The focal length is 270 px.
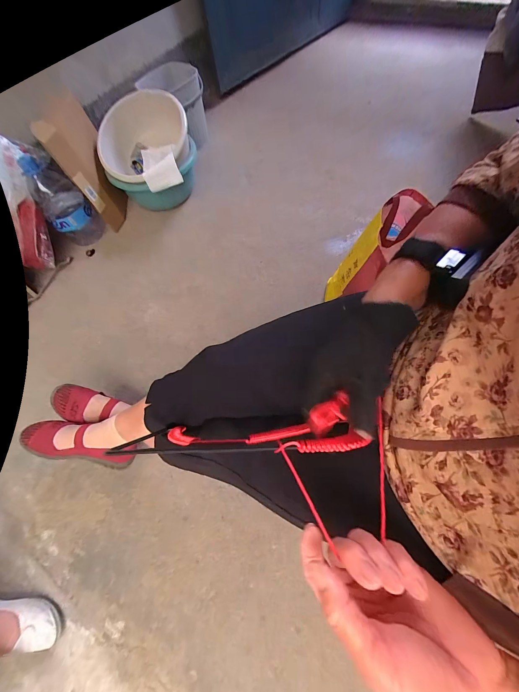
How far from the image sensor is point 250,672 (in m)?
0.571

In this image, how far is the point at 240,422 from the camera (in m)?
0.426

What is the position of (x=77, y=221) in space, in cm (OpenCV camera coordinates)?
(-69.0, -47.2, 102.7)

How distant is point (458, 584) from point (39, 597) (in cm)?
89.1

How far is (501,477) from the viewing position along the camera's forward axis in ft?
0.602

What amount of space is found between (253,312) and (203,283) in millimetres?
210

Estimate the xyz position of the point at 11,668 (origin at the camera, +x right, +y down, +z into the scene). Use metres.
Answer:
(-0.545, 0.711, 0.597)

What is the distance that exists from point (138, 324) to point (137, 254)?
11.71 inches

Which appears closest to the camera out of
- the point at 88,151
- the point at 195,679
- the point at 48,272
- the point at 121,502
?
the point at 195,679

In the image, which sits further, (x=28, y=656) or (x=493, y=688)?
(x=28, y=656)

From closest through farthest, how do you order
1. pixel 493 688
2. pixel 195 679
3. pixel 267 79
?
pixel 493 688 < pixel 195 679 < pixel 267 79

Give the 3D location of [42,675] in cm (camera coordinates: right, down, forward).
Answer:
(-47.2, 71.6, 58.9)

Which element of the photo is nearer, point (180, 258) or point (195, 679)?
point (195, 679)

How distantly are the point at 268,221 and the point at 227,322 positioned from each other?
38.1 cm

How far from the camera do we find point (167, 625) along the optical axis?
1.976ft

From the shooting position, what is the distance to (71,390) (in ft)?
2.164

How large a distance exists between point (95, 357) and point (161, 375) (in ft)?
0.898

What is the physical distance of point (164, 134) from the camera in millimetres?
1028

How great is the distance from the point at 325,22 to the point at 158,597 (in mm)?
2192

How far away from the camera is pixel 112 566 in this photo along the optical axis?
64.9 centimetres

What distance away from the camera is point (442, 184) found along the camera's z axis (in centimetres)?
128.4

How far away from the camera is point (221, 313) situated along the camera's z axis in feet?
3.057

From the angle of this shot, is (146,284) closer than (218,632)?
No
